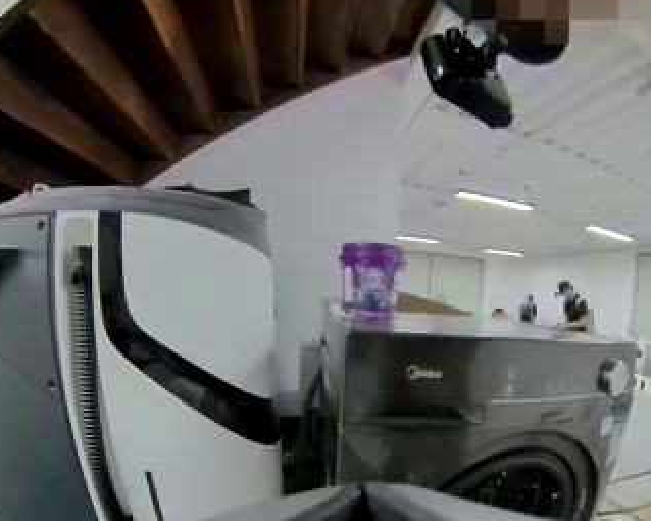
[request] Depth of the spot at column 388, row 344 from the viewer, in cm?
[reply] Around 36.5 centimeters.
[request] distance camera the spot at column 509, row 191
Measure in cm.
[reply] Around 391.2 centimeters.
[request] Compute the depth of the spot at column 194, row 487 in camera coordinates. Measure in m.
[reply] Around 0.417 meters.
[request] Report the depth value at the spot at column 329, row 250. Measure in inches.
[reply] Around 71.9 inches.
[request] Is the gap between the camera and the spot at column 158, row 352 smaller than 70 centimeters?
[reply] Yes.
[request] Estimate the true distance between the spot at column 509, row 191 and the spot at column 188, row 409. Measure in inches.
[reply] Around 181.0 inches.
